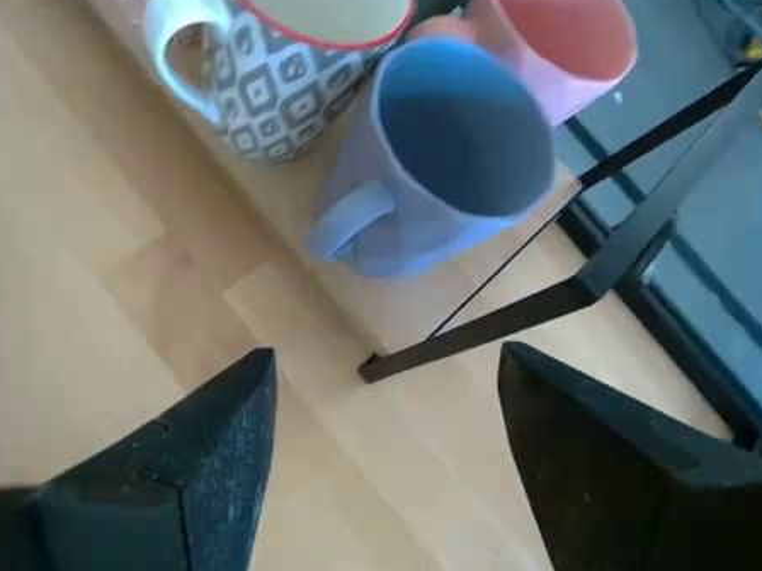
Lateral offset direction of the purple-grey mug near 448,155 relative to the TCP: left or right?

right

Does the TCP fall short of the purple-grey mug near 448,155 after 50 centimetres along its heading?

no

State the up/down offset of the purple-grey mug near 448,155 from the gripper's pointing line in the gripper's frame.

1.8 centimetres up

